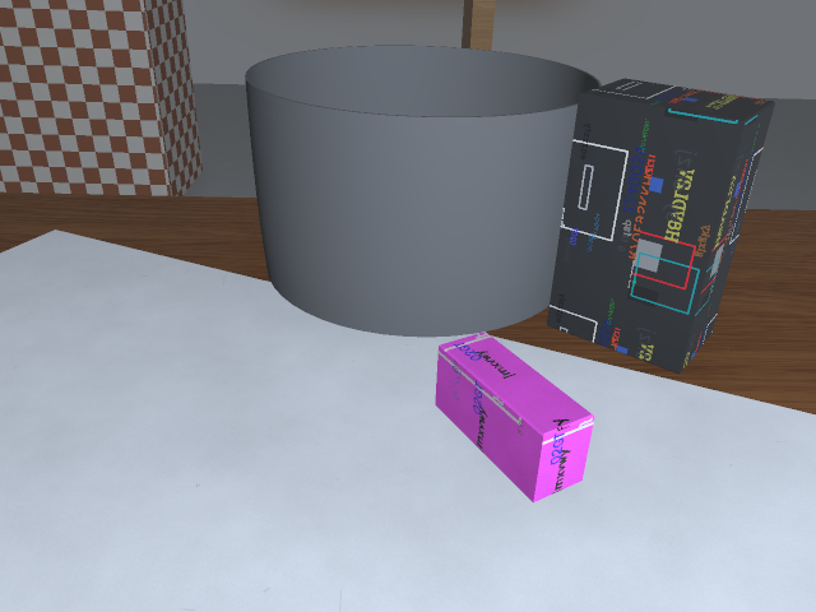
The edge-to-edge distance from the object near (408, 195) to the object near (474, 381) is 4.9 cm.
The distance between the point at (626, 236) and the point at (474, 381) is 11.7 cm.
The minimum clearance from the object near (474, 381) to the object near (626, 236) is 7.7 cm.
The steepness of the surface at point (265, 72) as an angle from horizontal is 90°.
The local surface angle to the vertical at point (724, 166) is 1°.
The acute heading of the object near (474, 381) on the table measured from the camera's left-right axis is 59°.
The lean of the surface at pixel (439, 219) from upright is 1°.
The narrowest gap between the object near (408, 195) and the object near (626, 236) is 0.6 cm.
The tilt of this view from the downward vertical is 61°.
